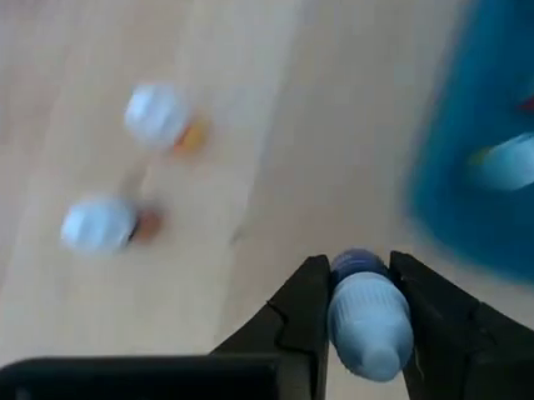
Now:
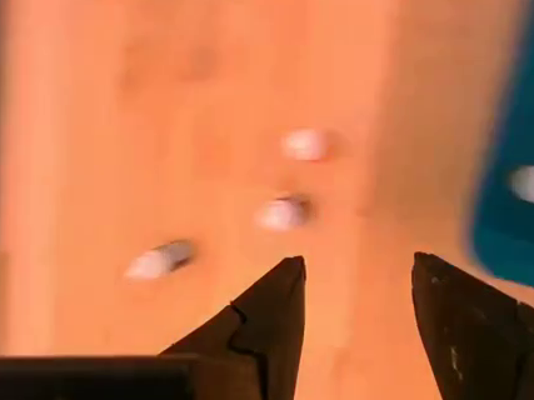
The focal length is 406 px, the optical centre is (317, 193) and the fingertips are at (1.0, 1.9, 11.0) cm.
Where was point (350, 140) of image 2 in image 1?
[233, 125]
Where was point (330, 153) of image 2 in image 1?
[199, 137]
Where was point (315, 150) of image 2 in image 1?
[175, 124]
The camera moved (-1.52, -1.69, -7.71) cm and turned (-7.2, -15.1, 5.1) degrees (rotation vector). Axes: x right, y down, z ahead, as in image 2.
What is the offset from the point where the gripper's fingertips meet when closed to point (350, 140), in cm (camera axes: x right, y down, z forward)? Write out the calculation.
Same point in image 1: (233, 125)
Lens distortion: small
Corrected for the turn = (233, 125) rotated by (7.2, 15.1, -5.1) degrees = (332, 76)
Disparity in y = 76 - 140 = -64 px
Pixels from centre = 76 - 193 = -117 px
Depth = (focal length * move down - pixels from centre * move ahead) / disparity = (406 * (-1.69) - (-117) * (-7.71)) / (-64) = (-686.14 - 902.07) / (-64) = -1588.21 / (-64) = 24.8 cm
Right of the camera = (x - centre x) * depth / focal length = (350 - 317) * 24.8 / 406 = 2.0 cm
Down from the camera = (y - centre y) * depth / focal length = (140 - 193) * 24.8 / 406 = -3.2 cm
From the fingertips = (right, down, depth) - fingertips = (2.0, -3.2, 24.8) - (1.0, 1.9, 11.0) = (1.0, -5.1, 13.8) cm
Between the fingers? no
